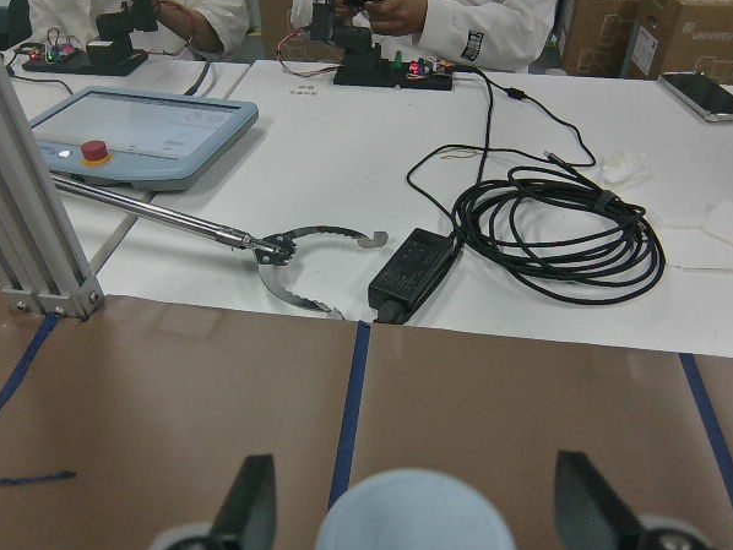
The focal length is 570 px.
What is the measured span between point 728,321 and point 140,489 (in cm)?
53.5

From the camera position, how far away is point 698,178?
2.396 ft

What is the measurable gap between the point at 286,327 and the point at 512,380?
173mm

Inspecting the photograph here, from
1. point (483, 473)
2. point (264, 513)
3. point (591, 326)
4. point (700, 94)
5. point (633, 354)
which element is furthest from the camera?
point (700, 94)

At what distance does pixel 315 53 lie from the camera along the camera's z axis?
1075 mm

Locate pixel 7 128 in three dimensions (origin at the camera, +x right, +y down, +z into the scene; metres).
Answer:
(-0.215, -0.088, 0.342)

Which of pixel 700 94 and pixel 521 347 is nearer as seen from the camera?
pixel 521 347

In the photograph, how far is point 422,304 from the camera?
55.6 centimetres

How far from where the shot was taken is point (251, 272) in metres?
0.60

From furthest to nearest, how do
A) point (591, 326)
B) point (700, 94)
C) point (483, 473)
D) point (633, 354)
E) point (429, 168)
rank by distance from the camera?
point (700, 94)
point (429, 168)
point (591, 326)
point (633, 354)
point (483, 473)

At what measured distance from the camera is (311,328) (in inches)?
17.33

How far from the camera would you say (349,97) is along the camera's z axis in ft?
3.01

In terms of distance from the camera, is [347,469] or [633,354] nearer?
[347,469]

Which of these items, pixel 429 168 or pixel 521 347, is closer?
pixel 521 347

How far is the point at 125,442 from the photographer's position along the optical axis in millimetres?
369

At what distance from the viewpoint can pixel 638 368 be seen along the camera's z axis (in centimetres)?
41.0

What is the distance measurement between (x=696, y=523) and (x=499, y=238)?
363 mm

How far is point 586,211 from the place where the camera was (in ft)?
2.20

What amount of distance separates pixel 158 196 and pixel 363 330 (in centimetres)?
39.3

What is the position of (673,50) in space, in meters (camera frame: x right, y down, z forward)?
(1.197, -0.875, 2.198)

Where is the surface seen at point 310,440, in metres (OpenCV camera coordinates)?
(-0.036, 0.107, 0.370)

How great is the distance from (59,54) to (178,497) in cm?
95.7

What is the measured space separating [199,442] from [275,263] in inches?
9.88
